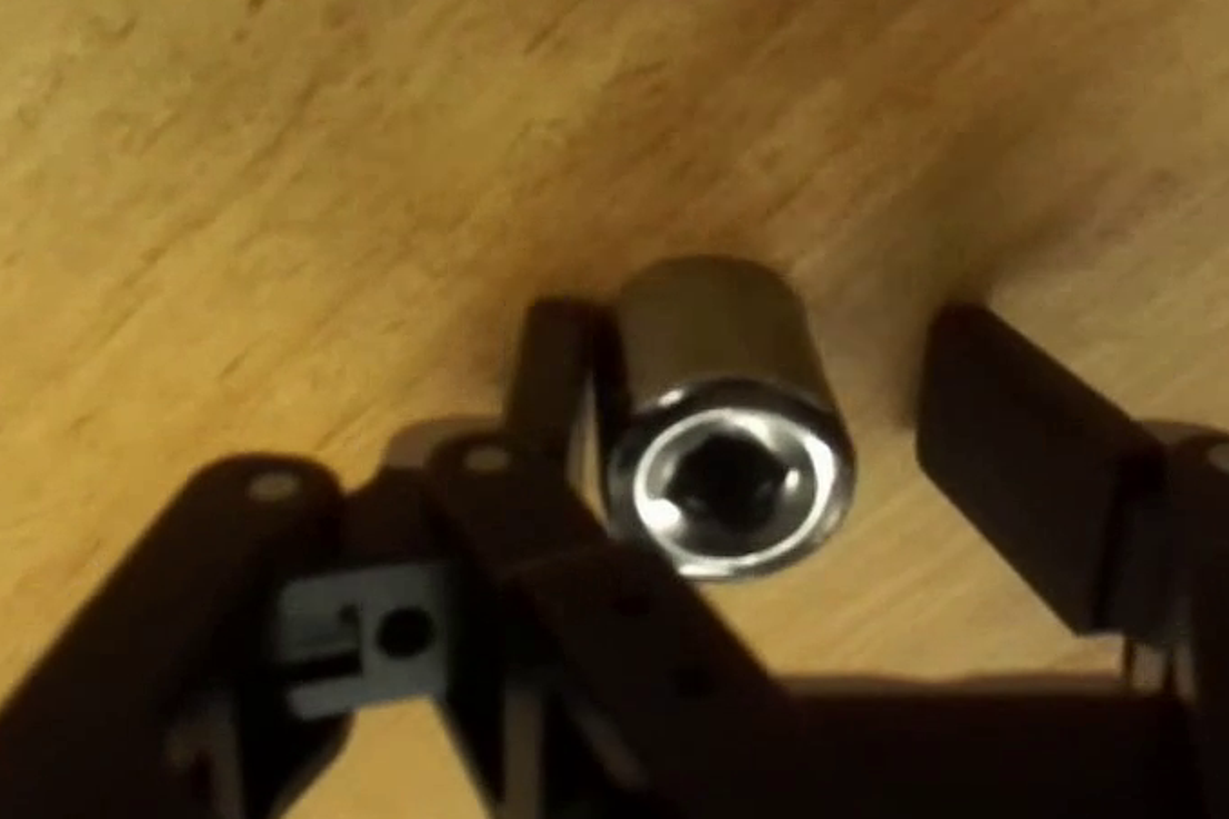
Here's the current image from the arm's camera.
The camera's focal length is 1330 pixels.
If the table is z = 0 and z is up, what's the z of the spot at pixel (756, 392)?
about 2.1 cm
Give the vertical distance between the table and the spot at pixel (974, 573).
about 0.0 cm
